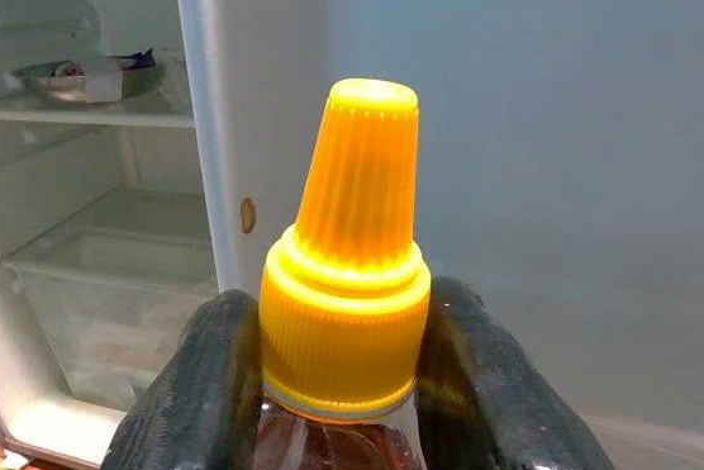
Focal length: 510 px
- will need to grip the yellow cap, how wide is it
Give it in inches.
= 0.9
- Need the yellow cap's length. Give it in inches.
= 2.0
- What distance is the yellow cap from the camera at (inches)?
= 2.8
